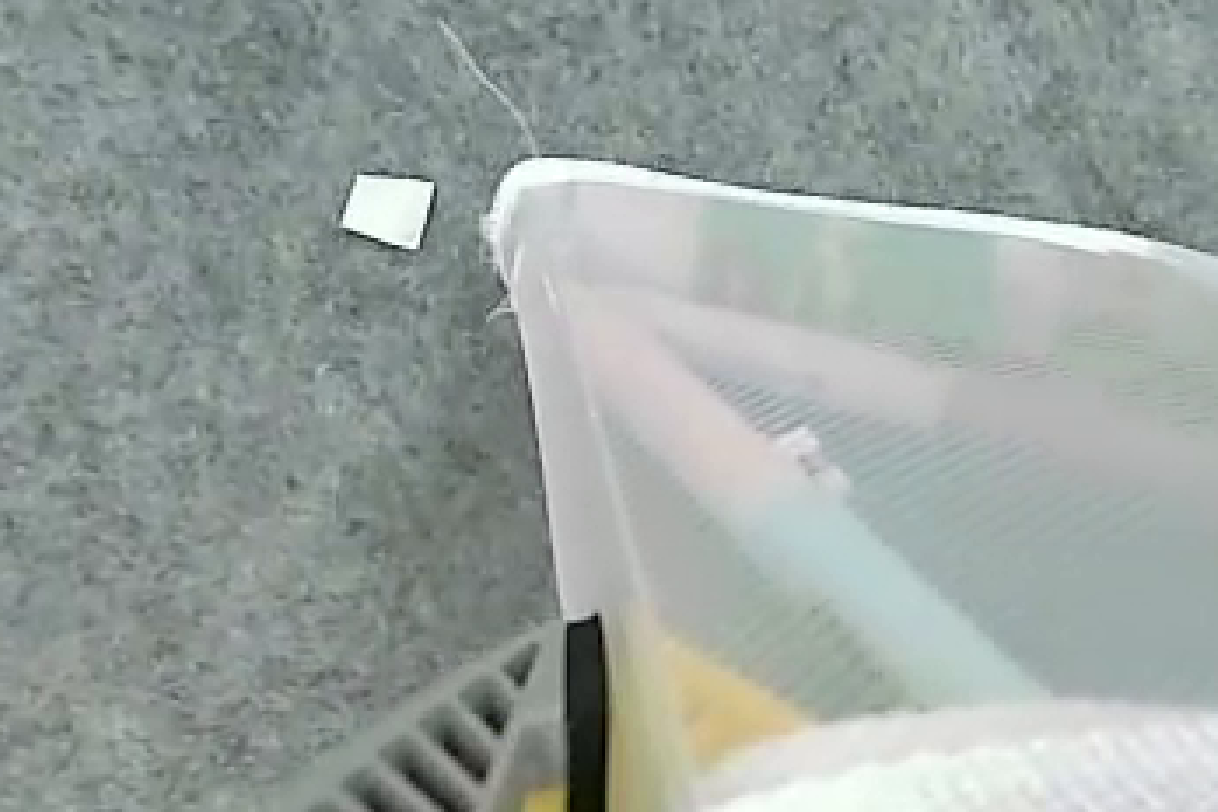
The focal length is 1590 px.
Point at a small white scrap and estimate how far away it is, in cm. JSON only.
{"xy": [390, 215], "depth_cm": 28.4}
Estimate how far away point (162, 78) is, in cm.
27.9
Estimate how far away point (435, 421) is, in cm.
28.5
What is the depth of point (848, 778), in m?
0.097
